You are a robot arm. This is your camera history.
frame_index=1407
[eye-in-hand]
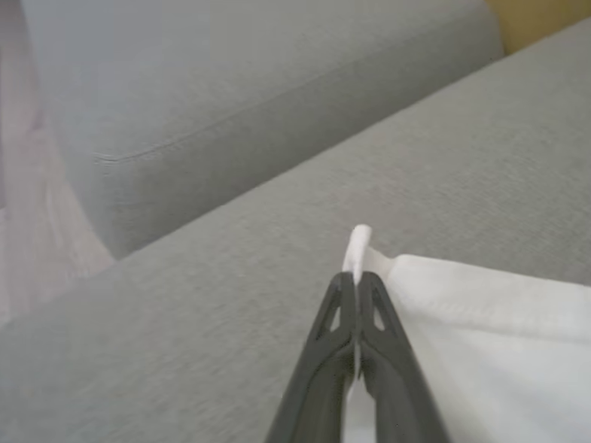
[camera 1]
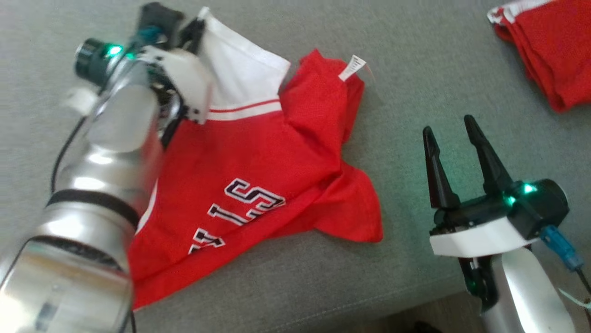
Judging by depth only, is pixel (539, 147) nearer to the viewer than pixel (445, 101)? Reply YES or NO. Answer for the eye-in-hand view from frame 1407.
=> YES.
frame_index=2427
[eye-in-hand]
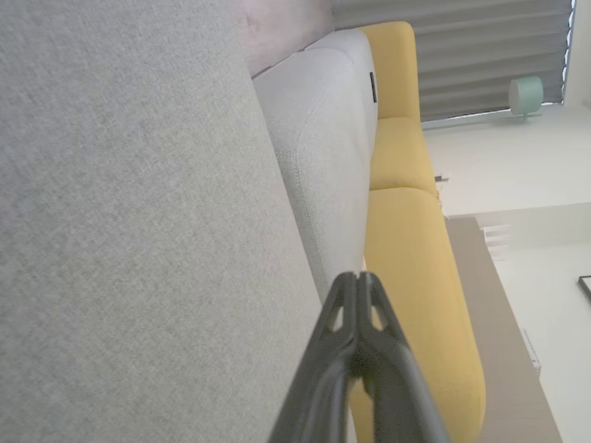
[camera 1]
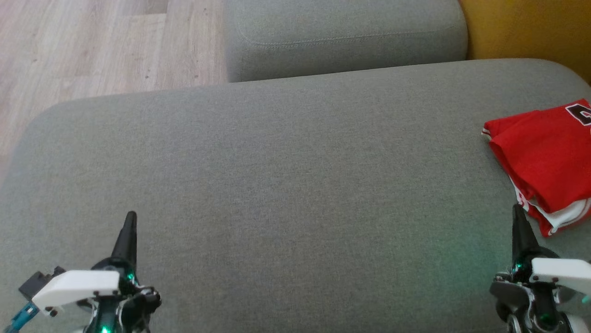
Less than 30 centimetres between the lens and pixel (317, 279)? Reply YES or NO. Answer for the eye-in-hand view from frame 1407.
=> YES.
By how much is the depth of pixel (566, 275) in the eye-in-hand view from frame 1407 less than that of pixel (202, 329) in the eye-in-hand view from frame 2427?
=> 9.1 centimetres.
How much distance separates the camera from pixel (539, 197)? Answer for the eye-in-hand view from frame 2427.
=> 194.5 centimetres.
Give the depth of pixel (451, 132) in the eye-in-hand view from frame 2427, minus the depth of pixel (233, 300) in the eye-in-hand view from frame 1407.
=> 302.5 centimetres.
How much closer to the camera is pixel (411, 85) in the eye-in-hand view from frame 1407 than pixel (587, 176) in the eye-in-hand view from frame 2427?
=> 160.8 centimetres.
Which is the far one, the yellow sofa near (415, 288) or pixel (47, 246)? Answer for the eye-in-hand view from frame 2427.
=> The yellow sofa near (415, 288).
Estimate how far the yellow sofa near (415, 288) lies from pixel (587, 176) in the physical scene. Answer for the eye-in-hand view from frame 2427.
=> 179.7 centimetres.
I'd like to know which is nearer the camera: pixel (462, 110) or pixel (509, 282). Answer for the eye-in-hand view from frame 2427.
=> Pixel (509, 282).
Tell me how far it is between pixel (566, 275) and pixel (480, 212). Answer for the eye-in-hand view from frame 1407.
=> 5.0 centimetres.
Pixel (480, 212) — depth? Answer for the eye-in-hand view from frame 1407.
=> 17.1 centimetres.
